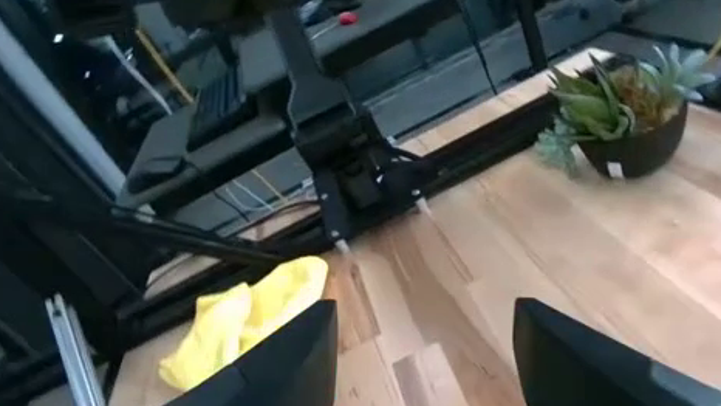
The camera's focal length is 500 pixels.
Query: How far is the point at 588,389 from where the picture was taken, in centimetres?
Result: 7.1 cm
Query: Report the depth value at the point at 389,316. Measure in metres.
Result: 0.471 m
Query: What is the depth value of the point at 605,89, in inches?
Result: 17.2 in
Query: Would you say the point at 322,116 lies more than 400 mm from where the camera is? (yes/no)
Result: Yes
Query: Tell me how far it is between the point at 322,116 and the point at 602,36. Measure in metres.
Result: 3.041 m
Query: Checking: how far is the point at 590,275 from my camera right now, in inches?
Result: 16.0 in
